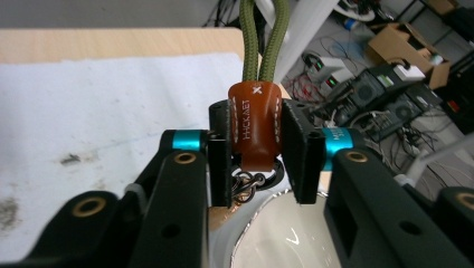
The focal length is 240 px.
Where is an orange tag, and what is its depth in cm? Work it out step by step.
Location: (254, 95)
Opposite edges: (254, 82), (254, 170)
Size in the image = 170 - 82 = 88 px
Actual size ≈ 3.7 cm
Depth = focal length × actual size / size in the image = 240 × 3.7 / 88 = 10.1 cm
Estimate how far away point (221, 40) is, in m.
0.45
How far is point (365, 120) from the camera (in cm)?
143.9
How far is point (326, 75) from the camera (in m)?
1.62
